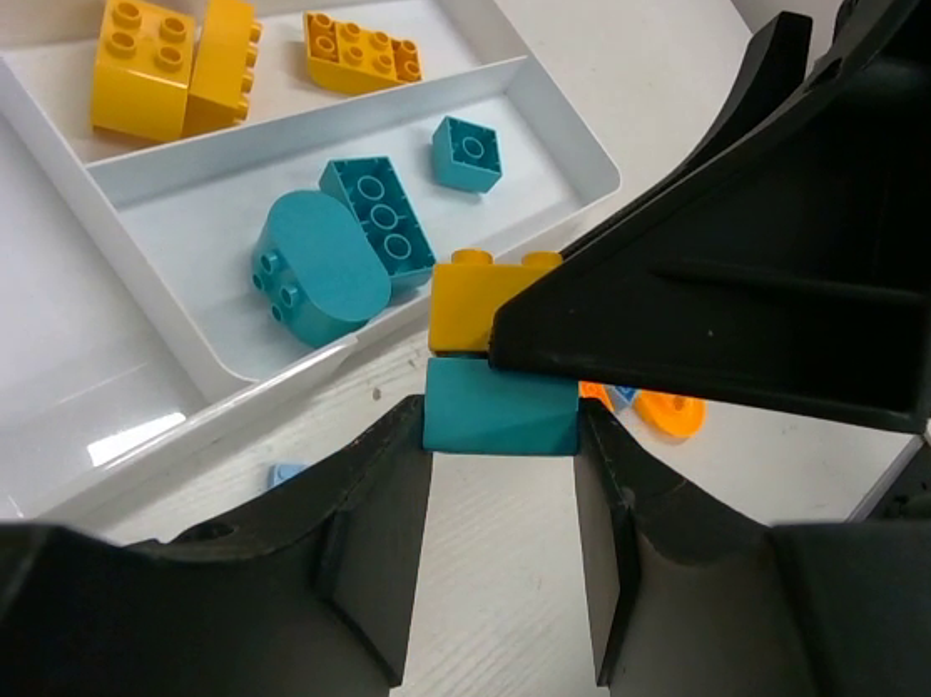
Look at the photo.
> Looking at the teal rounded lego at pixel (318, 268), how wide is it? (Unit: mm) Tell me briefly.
Close to 49 mm.
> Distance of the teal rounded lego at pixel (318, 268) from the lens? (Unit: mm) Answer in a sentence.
The camera is 265 mm from the teal rounded lego at pixel (318, 268).
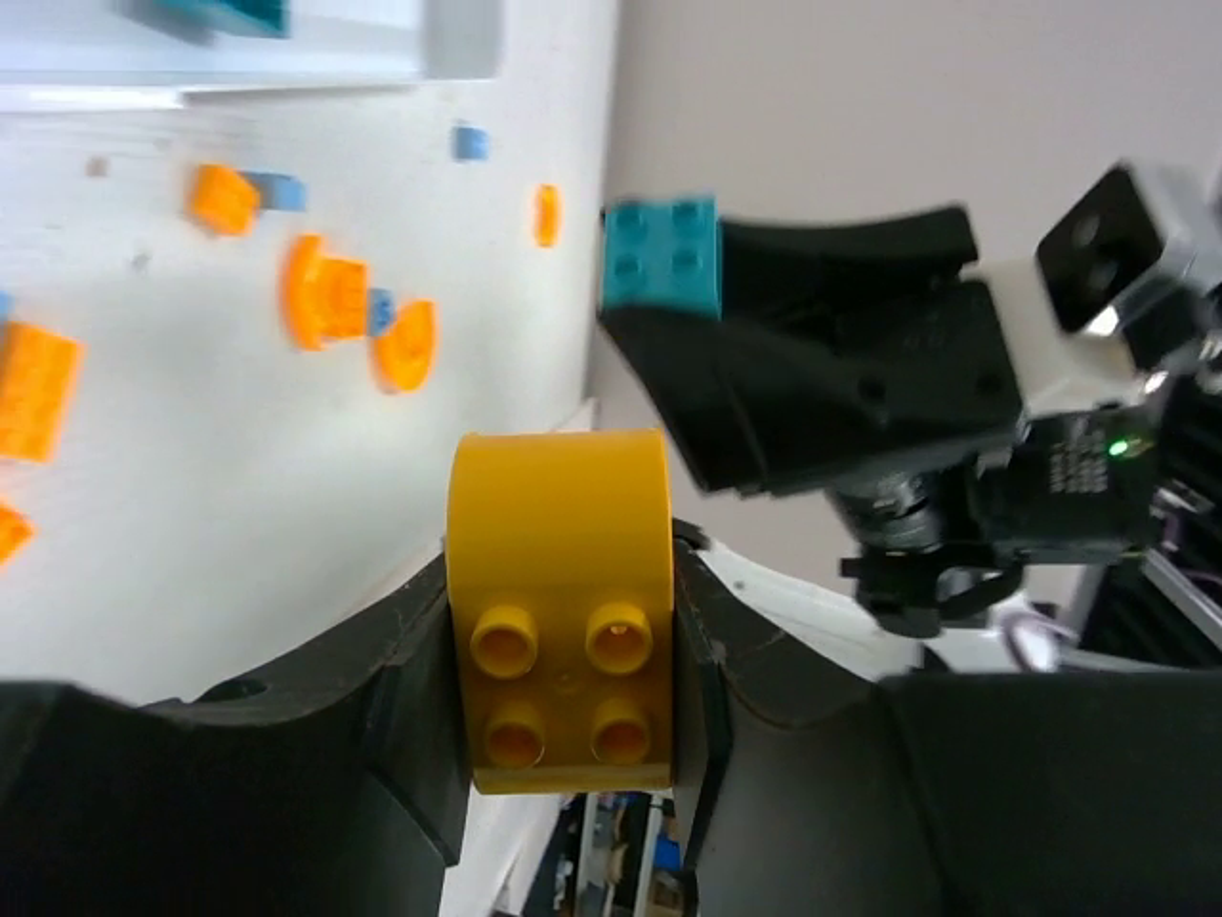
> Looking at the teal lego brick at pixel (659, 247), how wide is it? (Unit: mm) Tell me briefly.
Close to 34 mm.
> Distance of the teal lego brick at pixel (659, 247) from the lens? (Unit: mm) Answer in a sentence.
The camera is 215 mm from the teal lego brick at pixel (659, 247).
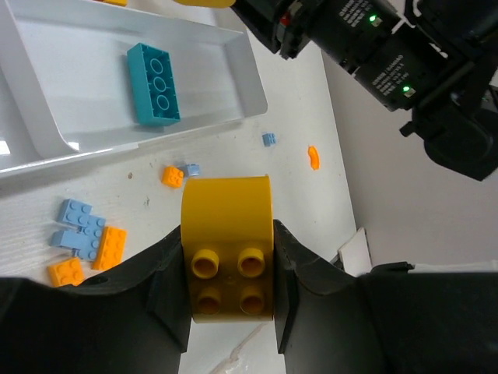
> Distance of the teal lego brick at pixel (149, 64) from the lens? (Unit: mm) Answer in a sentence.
The camera is 255 mm from the teal lego brick at pixel (149, 64).
